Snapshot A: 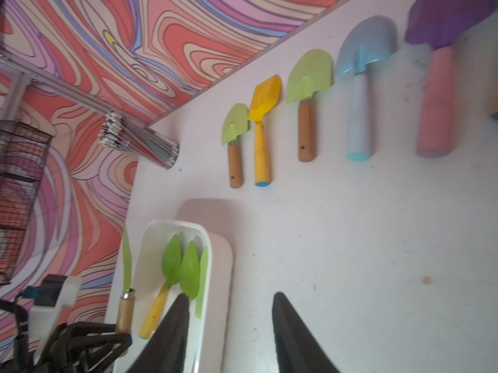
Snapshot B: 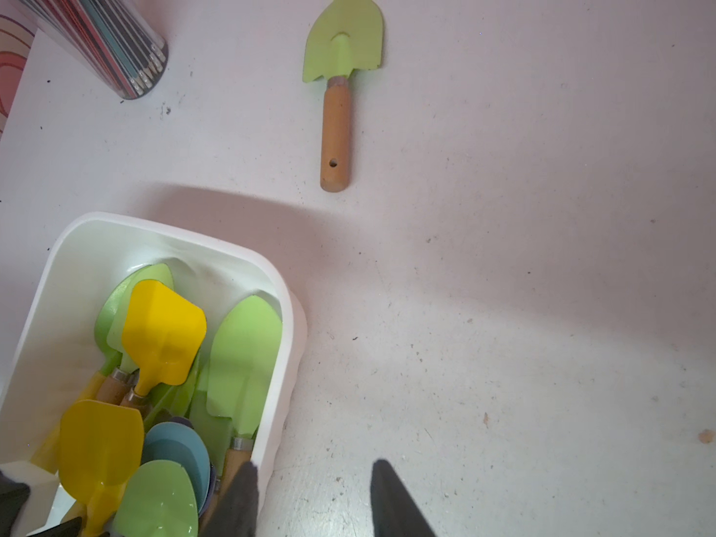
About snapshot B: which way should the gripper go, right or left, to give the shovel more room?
Right.
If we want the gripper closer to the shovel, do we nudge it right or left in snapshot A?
Right.
